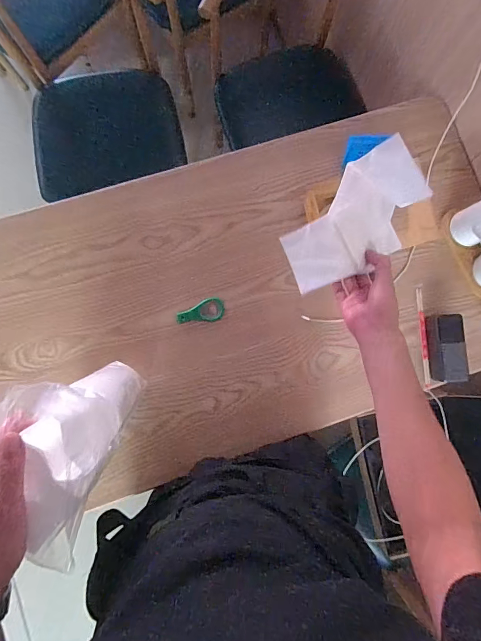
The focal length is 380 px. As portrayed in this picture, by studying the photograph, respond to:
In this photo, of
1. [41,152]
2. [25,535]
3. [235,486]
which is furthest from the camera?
[41,152]

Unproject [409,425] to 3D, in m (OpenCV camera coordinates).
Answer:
(0.199, 0.123, 0.440)

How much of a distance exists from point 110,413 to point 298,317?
403 mm

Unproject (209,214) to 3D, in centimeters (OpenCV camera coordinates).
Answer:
(-5.9, -20.3, 71.6)

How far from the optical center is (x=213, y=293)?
715 mm

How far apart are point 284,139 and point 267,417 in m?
0.518

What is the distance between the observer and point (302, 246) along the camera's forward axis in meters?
0.507

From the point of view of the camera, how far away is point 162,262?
0.711 m

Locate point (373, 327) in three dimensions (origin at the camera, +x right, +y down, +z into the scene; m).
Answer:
(0.179, 0.009, 0.499)

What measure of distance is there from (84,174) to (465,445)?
1.147m

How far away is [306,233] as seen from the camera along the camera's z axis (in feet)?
1.650

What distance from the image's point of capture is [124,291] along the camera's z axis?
0.694m

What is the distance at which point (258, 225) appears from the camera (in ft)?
2.348

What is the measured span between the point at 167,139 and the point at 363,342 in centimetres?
82.8

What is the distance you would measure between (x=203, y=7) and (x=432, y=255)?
27.22 inches

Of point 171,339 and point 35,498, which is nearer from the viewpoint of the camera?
point 35,498

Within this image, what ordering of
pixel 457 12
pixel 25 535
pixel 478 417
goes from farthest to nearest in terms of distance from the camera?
pixel 478 417 > pixel 457 12 > pixel 25 535

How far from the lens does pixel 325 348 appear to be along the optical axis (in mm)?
722

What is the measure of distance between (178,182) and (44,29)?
0.549 meters

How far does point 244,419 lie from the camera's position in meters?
0.710

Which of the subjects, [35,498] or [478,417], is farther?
[478,417]

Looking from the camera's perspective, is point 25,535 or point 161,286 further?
point 161,286

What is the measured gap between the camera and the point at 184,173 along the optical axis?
69.7cm
